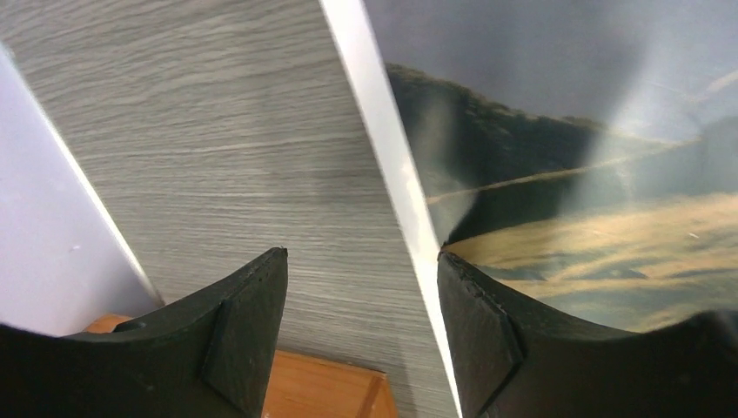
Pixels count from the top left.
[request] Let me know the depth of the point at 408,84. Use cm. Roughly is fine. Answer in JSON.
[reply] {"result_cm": 12}
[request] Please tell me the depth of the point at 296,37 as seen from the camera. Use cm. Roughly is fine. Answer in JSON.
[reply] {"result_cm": 13}
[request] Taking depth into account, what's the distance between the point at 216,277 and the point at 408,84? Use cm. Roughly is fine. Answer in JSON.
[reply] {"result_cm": 17}
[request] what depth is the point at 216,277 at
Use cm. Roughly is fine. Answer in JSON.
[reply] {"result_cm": 23}
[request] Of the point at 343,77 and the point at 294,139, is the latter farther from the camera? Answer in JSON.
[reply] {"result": true}
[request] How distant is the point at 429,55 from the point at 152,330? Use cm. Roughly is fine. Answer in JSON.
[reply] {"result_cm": 10}
